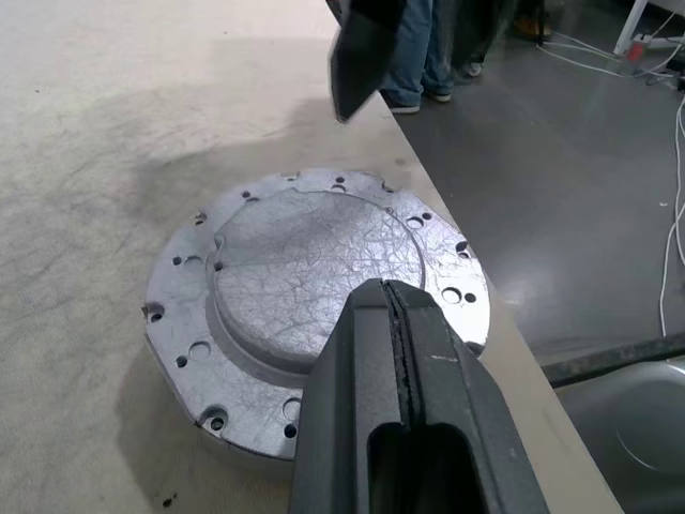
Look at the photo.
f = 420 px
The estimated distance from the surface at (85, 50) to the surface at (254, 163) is 18.9 centimeters.
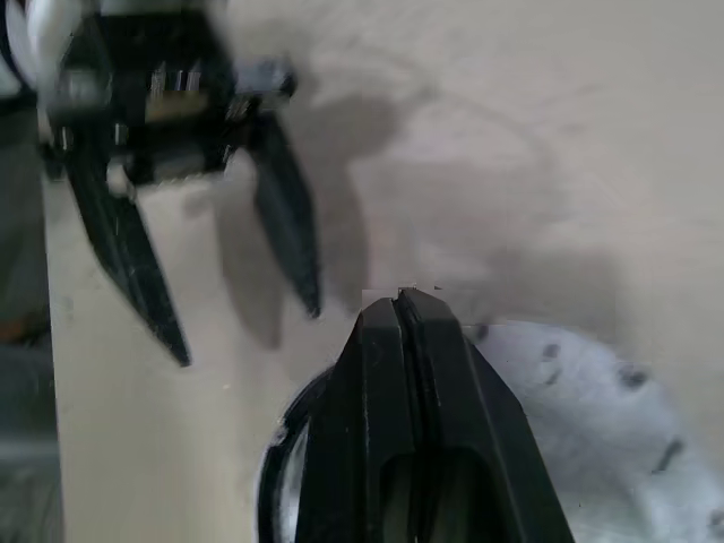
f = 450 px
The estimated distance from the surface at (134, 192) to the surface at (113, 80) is 4.5 centimeters.
